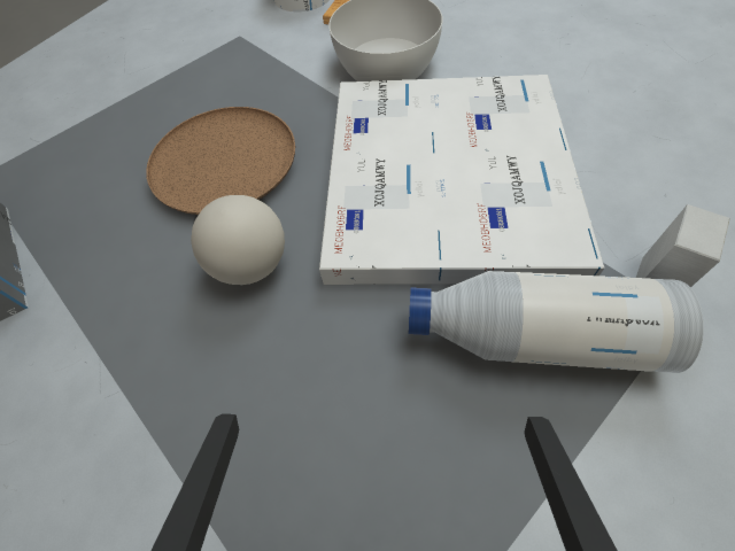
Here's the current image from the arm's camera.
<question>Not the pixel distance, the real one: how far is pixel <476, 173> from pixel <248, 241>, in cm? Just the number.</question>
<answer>18.5</answer>
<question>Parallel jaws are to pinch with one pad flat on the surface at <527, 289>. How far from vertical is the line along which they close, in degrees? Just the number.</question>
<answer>8</answer>
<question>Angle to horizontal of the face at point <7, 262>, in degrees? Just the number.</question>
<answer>90</answer>
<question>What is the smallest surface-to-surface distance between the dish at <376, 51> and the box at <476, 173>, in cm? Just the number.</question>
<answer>1.0</answer>
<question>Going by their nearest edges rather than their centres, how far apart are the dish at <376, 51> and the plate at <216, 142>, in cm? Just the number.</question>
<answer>8.8</answer>
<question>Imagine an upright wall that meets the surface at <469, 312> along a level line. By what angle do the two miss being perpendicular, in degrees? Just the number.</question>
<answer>35</answer>
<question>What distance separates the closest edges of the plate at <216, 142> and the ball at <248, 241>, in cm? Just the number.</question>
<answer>2.5</answer>
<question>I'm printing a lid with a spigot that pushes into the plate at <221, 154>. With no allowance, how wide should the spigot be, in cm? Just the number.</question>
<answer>13.3</answer>
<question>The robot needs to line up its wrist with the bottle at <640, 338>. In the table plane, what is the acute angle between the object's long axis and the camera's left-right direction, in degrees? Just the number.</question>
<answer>6</answer>
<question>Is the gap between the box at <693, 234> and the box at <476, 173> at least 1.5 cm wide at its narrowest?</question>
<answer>Yes</answer>
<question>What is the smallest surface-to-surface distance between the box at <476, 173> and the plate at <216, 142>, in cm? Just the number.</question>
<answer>3.7</answer>
